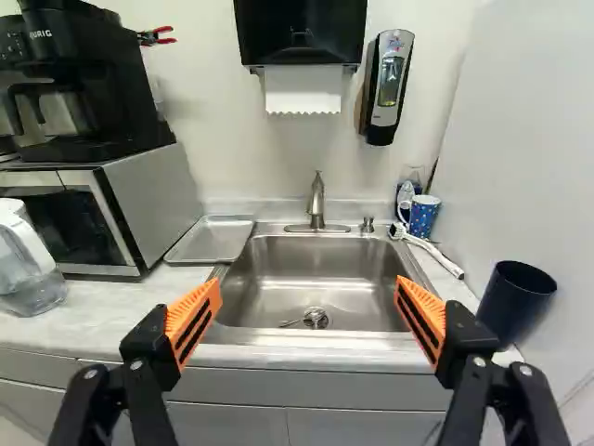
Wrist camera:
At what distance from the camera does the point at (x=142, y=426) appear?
8 centimetres.
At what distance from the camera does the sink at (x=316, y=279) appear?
89 centimetres.
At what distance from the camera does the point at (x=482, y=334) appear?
11 centimetres.
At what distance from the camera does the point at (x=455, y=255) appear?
66 centimetres.
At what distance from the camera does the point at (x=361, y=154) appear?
83 centimetres.
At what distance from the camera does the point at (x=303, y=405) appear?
53 centimetres.
